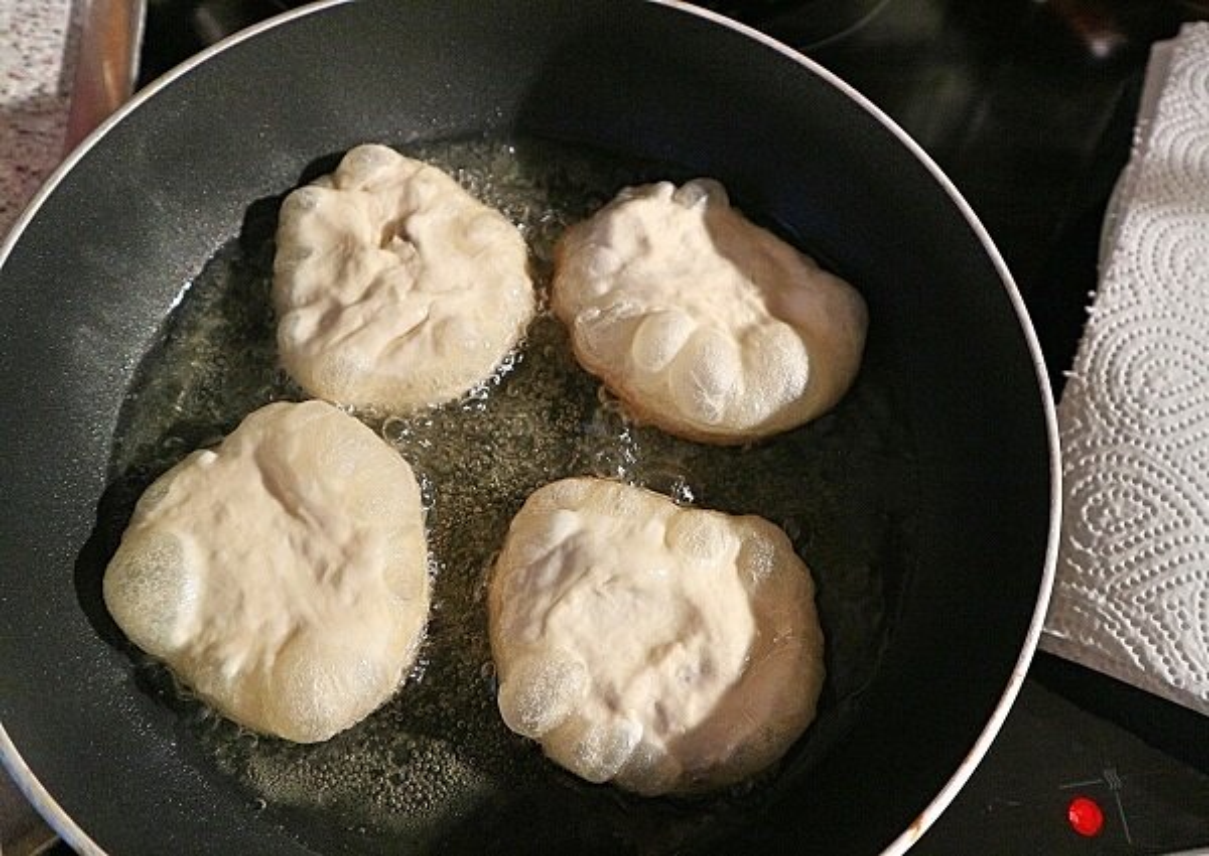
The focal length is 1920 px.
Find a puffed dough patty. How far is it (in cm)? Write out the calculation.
Location: (279, 571)
Edge pixels: (242, 724), (319, 401)
Span in the image = sqrt((319 - 242)**2 + (724 - 401)**2) = 332 px
Real span ~ 8.9 cm
Depth = focal length * real span / span in the image = 1920 * 8.9 / 332 = 51.5 cm
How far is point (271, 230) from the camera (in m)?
0.58
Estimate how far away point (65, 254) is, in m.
0.54
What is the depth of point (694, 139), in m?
0.58
